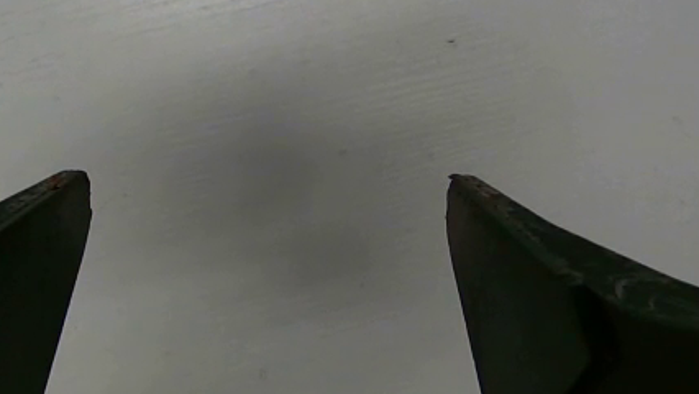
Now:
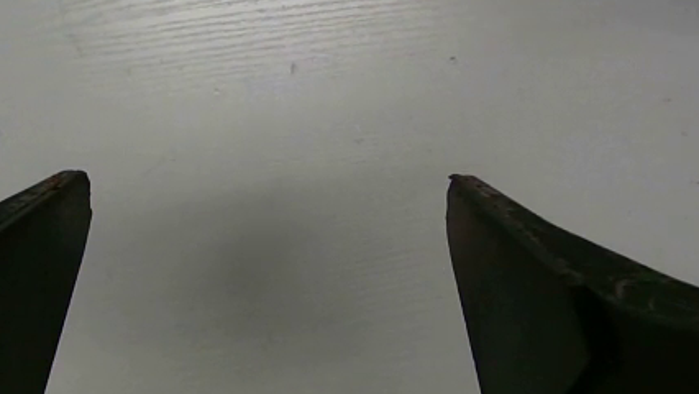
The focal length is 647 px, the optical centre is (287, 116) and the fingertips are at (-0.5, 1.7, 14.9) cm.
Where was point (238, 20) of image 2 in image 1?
[178, 20]
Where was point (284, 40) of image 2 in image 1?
[241, 35]
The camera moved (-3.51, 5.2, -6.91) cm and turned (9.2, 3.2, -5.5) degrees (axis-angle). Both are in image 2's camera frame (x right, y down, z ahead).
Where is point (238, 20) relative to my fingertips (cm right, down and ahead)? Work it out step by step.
Match in image 1: (178, 20)
Lens distortion: small
Corrected for the turn = (178, 20) rotated by (-9.2, -3.2, 5.5) degrees = (147, 112)
Shift in y = 112 - 20 = 92 px
Pixels from centre = 112 - 116 = -4 px
Depth = (focal length × move down - pixels from centre × move ahead) / shift = (647 × 5.2 - (-4) × (-6.91)) / 92 = (3364.4 - 27.64) / 92 = 3336.76 / 92 = 36.3 cm
Right of the camera = (x - centre x) × depth / focal length = (238 - 287) × 36.3 / 647 = -2.7 cm
Down from the camera = (y - centre y) × depth / focal length = (20 - 116) × 36.3 / 647 = -5.4 cm
Offset = (right, down, depth) - fingertips = (-2.7, -5.4, 36.3) - (-0.5, 1.7, 14.9) = (-2.2, -7.1, 21.4) cm
Between the fingers? no
